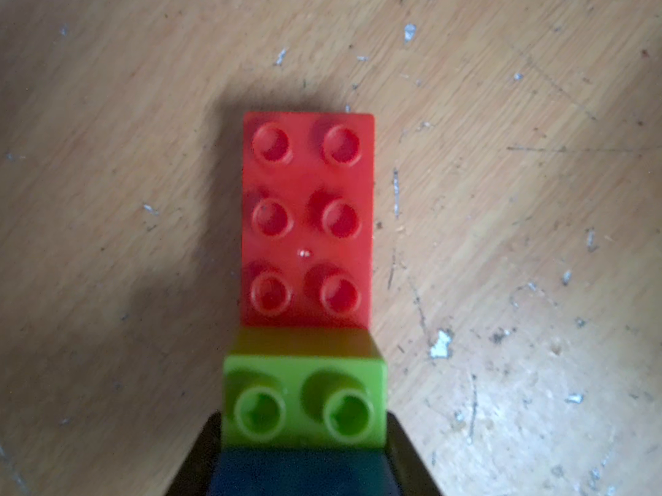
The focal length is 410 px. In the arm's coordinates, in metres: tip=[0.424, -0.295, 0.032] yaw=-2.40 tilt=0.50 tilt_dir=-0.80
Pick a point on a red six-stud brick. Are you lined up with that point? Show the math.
Red six-stud brick: at (305, 216)
Going straight down, the gripper lands at: (293, 430)
Error right in the picture ~ 0.003 m
Error up in the picture ~ 0.046 m
Picture right, in the arm's axes = (cos(yaw), sin(yaw)) = (cos(-2.40), sin(-2.40)) = (-0.737, -0.675)
Picture up, in the arm's axes = (-sin(yaw), cos(yaw)) = (0.675, -0.737)
Move = error right * picture right + error up * picture up = 0.003 * (-0.737, -0.675) + 0.046 * (0.675, -0.737) = (0.029, -0.036) m
New position = tip + move = (0.424, -0.295) + (0.029, -0.036) = (0.453, -0.331) m
Distance to move = sqrt(0.029**2 + (-0.036)**2) = 0.046 m
Lined up (within 0.02 m)? 0.046 >= 0.02, so no
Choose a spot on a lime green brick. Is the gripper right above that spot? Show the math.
Lime green brick: at (305, 409)
Going straight down, the gripper lands at: (293, 430)
Error right in the picture ~ 0.002 m
Error up in the picture ~ 0.011 m
Picture right, in the arm's axes = (cos(yaw), sin(yaw)) = (cos(-2.40), sin(-2.40)) = (-0.737, -0.675)
Picture up, in the arm's axes = (-sin(yaw), cos(yaw)) = (0.675, -0.737)
Move = error right * picture right + error up * picture up = 0.002 * (-0.737, -0.675) + 0.011 * (0.675, -0.737) = (0.006, -0.009) m
New position = tip + move = (0.424, -0.295) + (0.006, -0.009) = (0.430, -0.304) m
Distance to move = sqrt(0.006**2 + (-0.009)**2) = 0.011 m
Lined up (within 0.02 m)? 0.011 < 0.02, so yes
